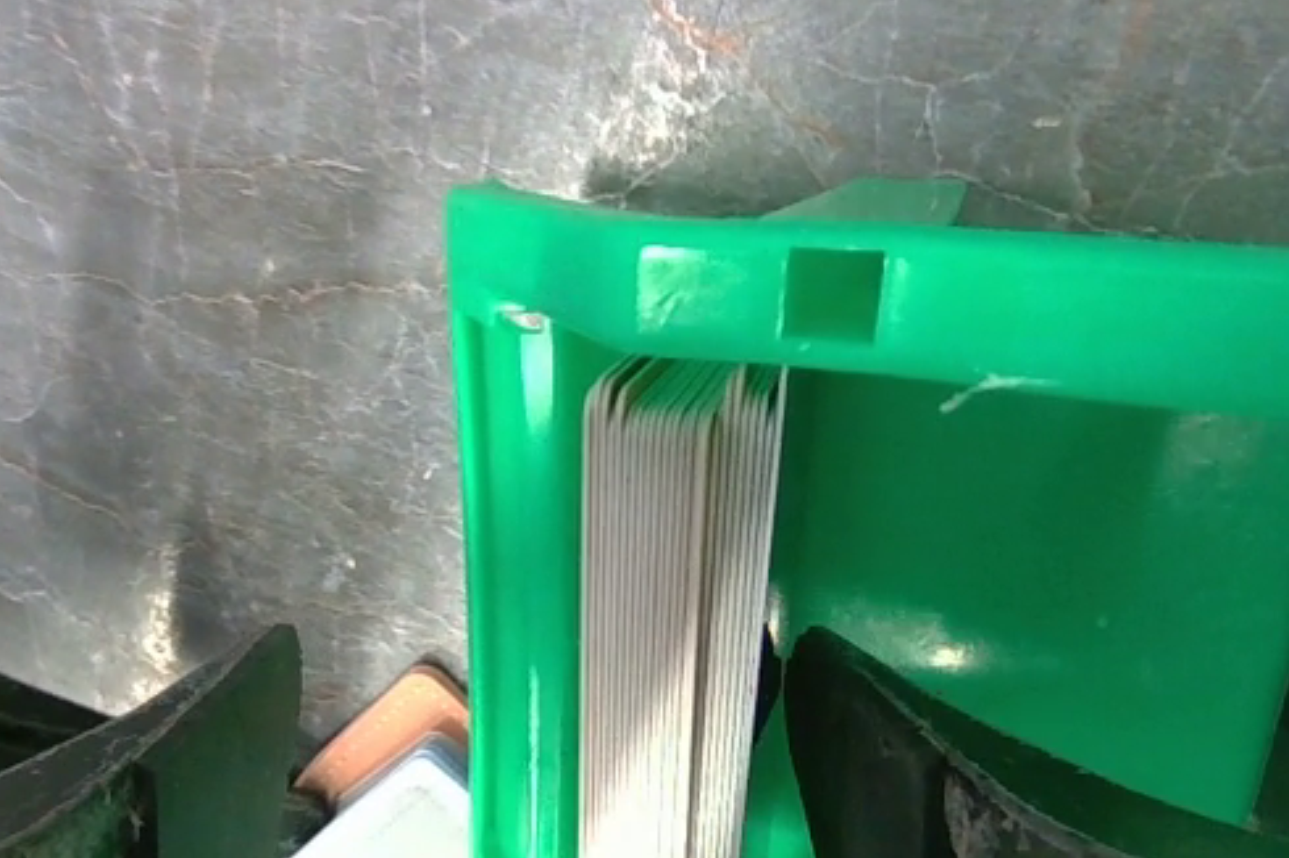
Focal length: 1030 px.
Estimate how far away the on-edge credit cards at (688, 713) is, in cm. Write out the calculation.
Actual size ≈ 2.0 cm
Endpoints: (579, 705), (754, 719)
Size in the image = sqrt((754 - 579)^2 + (719 - 705)^2) = 176 px
Distance = focal length * actual size / size in the image = 1030 * 2.0 / 176 = 11.7 cm
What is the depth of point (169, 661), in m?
0.233
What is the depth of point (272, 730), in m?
0.136
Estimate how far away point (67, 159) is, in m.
0.194
